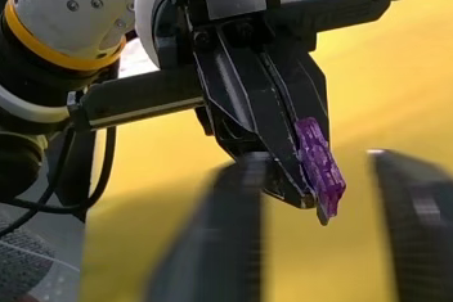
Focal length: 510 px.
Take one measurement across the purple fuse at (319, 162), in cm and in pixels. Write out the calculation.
Real size ≈ 2.3 cm
Opposite edges: (304, 118), (337, 213)
Size in the image = √((337 - 304)² + (213 - 118)²) = 101 px
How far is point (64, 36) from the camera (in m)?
0.253
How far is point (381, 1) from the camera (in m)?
0.180
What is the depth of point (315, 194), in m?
0.106
